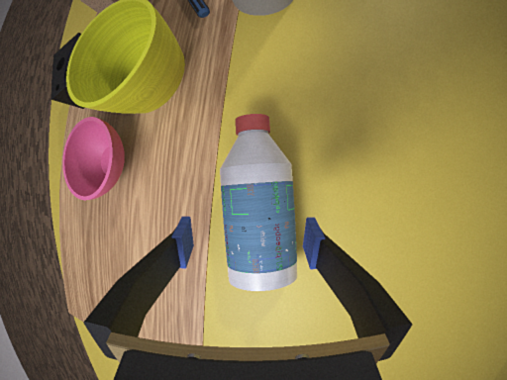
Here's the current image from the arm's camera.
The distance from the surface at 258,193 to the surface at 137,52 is 10.0 inches.
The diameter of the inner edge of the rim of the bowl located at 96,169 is 3.4 inches.
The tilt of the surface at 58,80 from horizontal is 1°.
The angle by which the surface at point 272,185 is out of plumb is 55°.
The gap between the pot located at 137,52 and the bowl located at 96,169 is 0.4 inches.
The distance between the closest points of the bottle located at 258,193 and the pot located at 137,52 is 3.4 inches.
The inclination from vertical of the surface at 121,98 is 3°.
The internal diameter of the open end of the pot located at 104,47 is 4.5 inches.
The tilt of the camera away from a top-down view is 13°.
